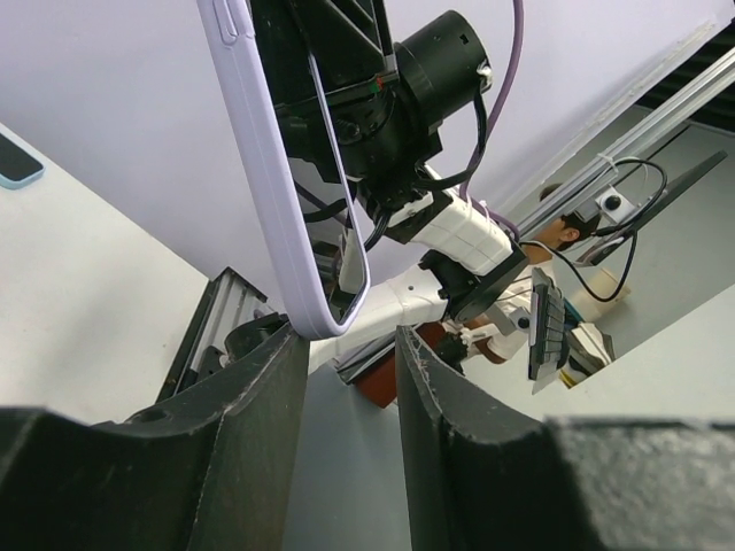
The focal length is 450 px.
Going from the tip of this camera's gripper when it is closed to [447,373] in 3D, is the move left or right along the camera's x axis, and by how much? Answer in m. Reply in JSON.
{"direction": "right", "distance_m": 0.023}

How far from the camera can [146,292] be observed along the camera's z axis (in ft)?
1.97

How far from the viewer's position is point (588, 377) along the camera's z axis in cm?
242.0

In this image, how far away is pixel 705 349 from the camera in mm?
2114

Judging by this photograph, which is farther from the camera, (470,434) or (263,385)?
(263,385)

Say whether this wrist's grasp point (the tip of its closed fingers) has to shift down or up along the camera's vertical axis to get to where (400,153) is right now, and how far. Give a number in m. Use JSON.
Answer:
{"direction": "up", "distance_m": 0.106}

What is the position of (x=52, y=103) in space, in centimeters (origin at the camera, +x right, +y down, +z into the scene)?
(-44.3, -25.0, 63.1)

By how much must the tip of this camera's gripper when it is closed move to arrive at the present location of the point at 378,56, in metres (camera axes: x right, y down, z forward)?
(0.010, -0.109, 0.034)

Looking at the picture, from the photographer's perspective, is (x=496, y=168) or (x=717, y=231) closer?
(x=496, y=168)

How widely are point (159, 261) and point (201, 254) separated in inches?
4.43

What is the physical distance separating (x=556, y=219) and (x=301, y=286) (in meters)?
0.72

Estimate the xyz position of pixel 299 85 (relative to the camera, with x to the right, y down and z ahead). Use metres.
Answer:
(-0.028, -0.083, 0.191)

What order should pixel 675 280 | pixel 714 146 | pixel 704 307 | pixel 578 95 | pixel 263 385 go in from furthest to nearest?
pixel 714 146
pixel 675 280
pixel 704 307
pixel 578 95
pixel 263 385

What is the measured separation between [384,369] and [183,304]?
384 mm

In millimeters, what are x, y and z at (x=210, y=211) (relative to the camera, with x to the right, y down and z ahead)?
(-254, -113, 741)

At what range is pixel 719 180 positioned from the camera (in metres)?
2.70

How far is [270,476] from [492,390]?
284.6 cm

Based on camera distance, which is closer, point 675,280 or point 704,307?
point 704,307

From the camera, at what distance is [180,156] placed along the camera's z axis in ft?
2.27

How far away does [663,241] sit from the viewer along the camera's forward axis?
8.891ft

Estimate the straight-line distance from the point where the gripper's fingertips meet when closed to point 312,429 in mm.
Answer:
590

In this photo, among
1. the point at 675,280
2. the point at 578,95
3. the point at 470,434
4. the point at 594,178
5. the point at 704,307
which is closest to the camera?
the point at 470,434

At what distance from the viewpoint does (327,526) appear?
0.58 meters

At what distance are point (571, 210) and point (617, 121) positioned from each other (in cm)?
23.6

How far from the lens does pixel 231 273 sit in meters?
0.80

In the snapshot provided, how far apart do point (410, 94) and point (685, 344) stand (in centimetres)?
248.8

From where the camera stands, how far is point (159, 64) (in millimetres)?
629
